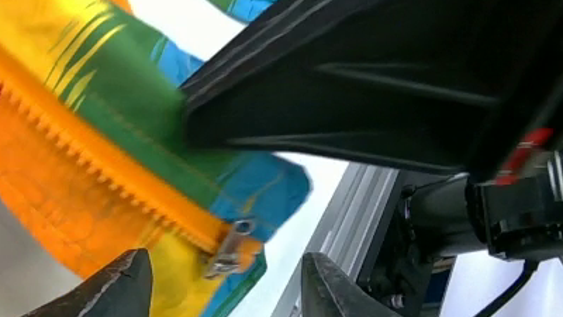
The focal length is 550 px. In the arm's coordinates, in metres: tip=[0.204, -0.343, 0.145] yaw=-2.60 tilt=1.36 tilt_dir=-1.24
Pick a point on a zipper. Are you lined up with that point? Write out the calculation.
Zipper: pixel (228, 245)
Spot straight below the gripper: (182, 276)
Error right in the picture ~ 0.007 m
Error up in the picture ~ 0.008 m
Picture right, in the arm's axes = (cos(yaw), sin(yaw)) = (cos(-2.60), sin(-2.60)) = (-0.857, -0.516)
Picture up, in the arm's axes = (-sin(yaw), cos(yaw)) = (0.516, -0.857)
Move = error right * picture right + error up * picture up = 0.007 * (-0.857, -0.516) + 0.008 * (0.516, -0.857) = (-0.002, -0.010) m
Goal = tip + move = (0.204, -0.343) + (-0.002, -0.010) = (0.202, -0.353) m
Length of the move = sqrt((-0.002)**2 + (-0.010)**2) = 0.010 m
Lined up (within 0.02 m)? 0.010 < 0.02, so yes
